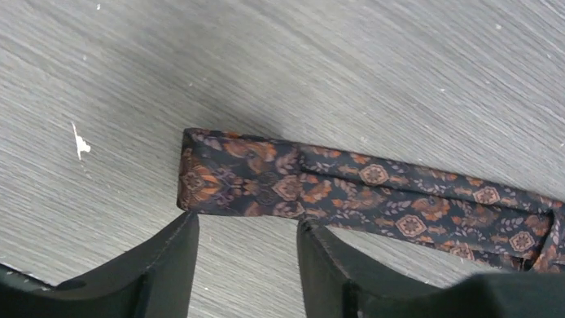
Counting only the direction the gripper points, the fabric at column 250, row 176 is ahead of the jaw tips by 44 millimetres.
